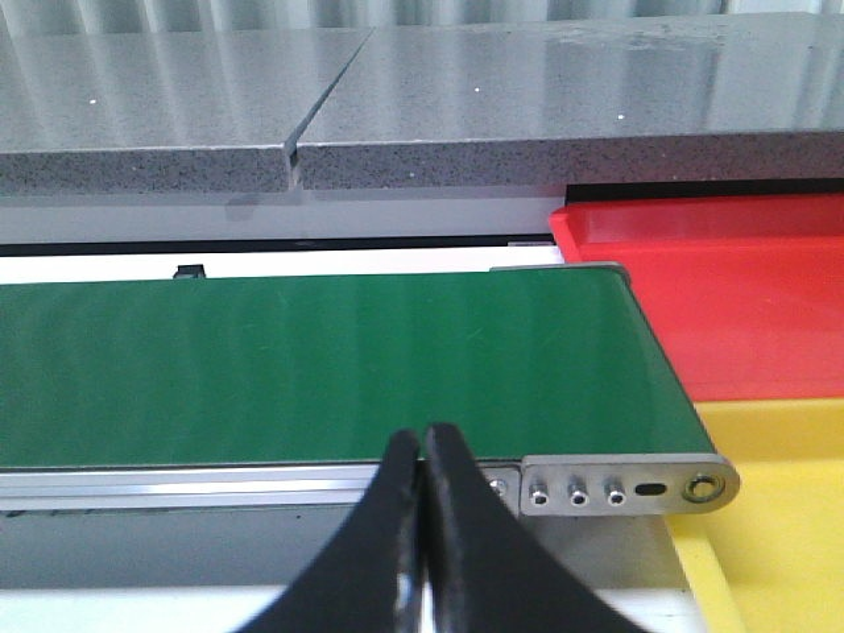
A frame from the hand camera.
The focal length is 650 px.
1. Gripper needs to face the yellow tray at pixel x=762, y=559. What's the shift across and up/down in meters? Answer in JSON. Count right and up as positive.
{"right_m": 0.146, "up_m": -0.134}
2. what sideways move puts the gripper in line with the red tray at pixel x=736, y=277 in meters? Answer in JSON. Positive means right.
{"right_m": 0.235}
